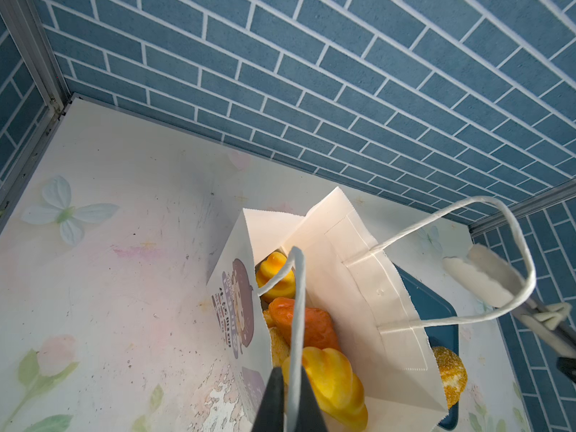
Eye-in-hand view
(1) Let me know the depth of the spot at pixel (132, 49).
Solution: 42.9 centimetres
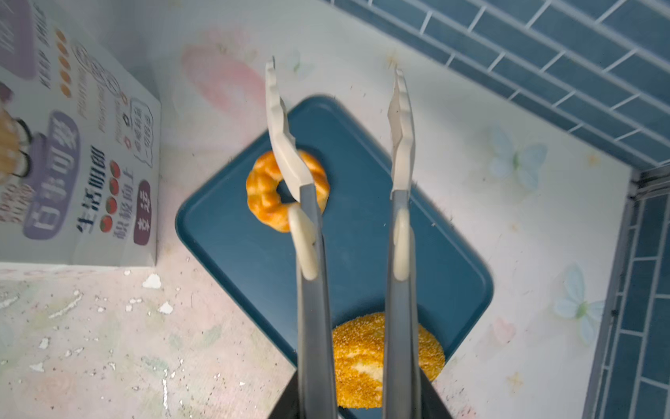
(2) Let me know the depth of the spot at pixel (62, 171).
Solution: 22.9 centimetres
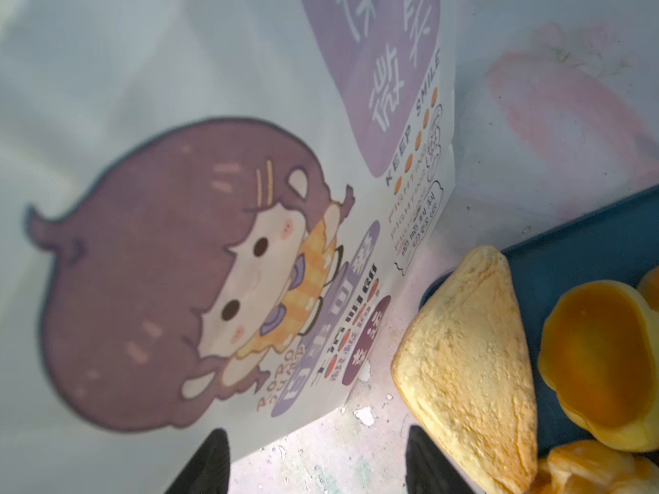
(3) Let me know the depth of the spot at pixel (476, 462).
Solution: 19.1 centimetres
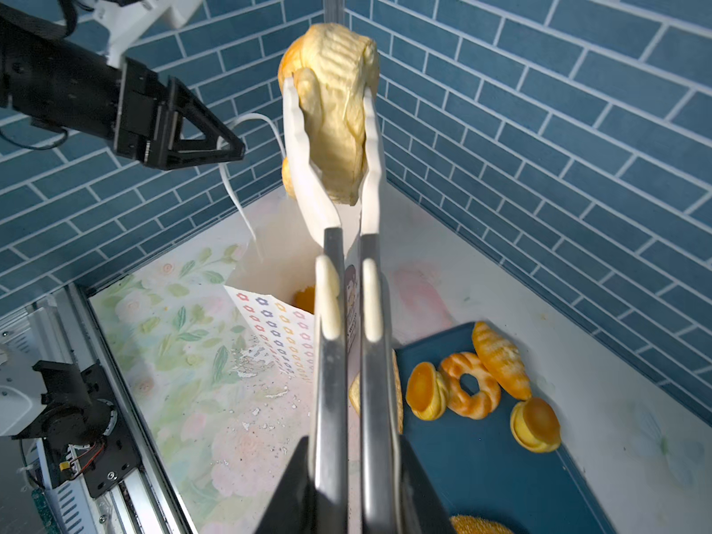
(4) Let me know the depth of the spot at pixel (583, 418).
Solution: 51.1 centimetres
